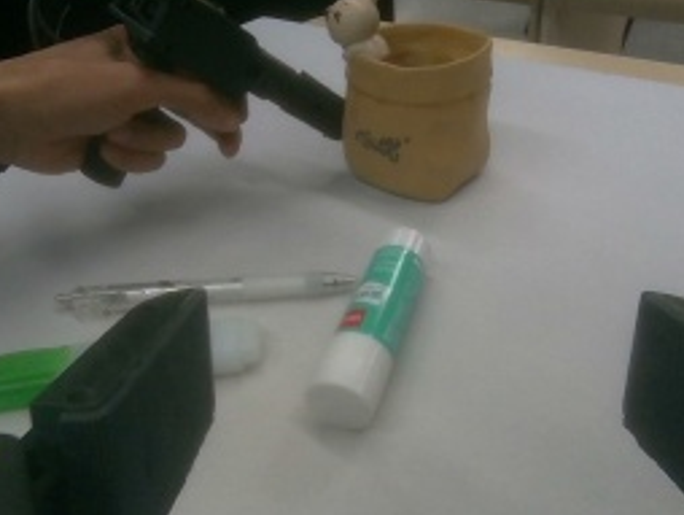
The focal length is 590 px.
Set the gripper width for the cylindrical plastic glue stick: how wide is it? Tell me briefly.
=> That'd be about 2.4 centimetres.
